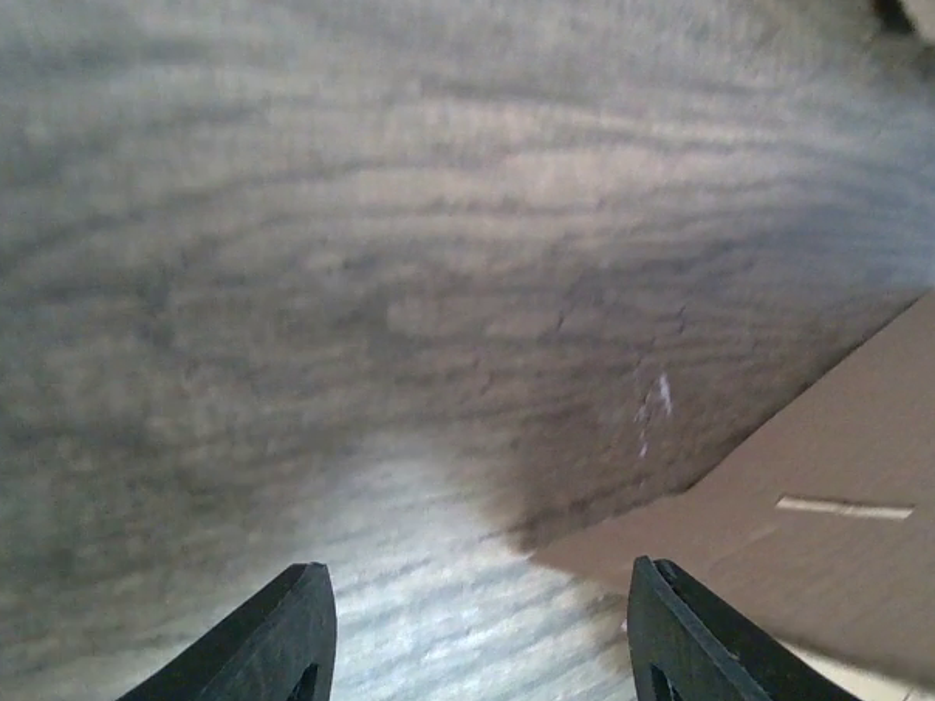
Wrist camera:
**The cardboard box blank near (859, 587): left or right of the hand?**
Right

